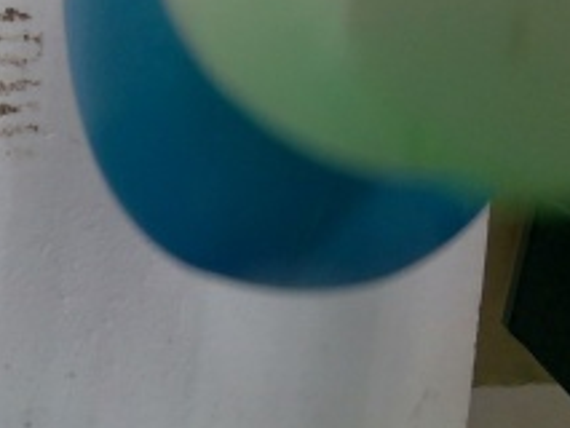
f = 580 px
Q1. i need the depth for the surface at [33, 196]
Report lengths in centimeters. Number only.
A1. 26.8

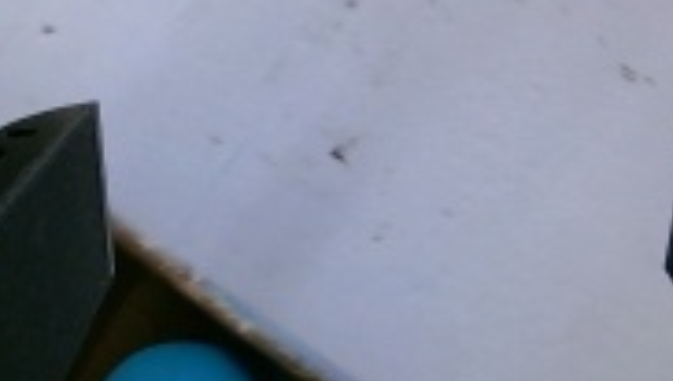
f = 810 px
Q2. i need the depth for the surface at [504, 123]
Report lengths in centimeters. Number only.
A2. 37.8

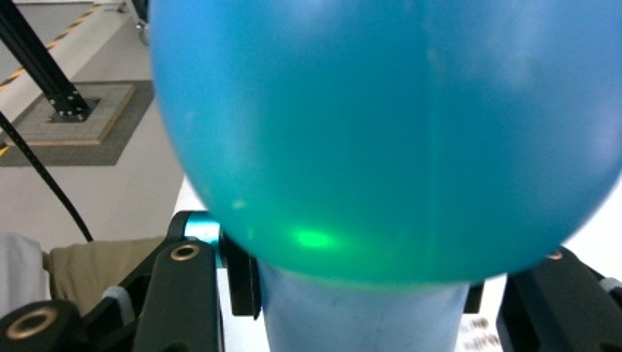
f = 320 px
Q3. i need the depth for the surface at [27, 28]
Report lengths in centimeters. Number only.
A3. 126.9

